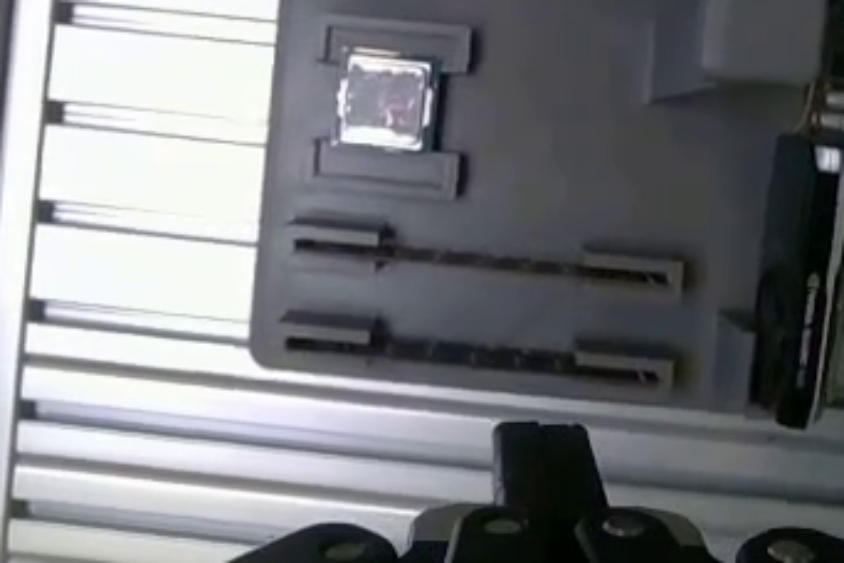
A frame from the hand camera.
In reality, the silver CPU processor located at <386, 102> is 3.5cm wide.
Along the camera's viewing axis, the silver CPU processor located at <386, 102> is 35.9cm out.
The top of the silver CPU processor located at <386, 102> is 1.9cm above the table.
